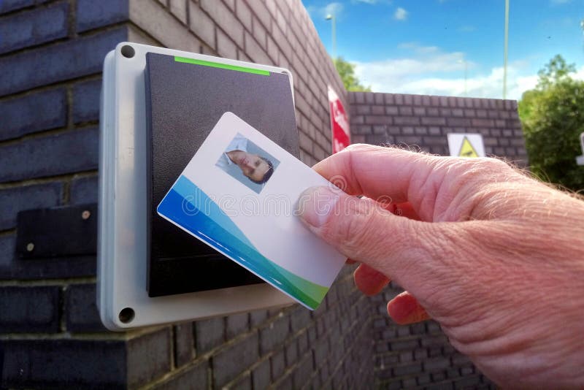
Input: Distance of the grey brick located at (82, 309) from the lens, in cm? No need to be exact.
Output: 64 cm
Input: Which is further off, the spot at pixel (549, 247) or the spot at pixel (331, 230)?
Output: the spot at pixel (331, 230)
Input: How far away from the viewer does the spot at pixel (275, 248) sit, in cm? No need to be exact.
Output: 56 cm
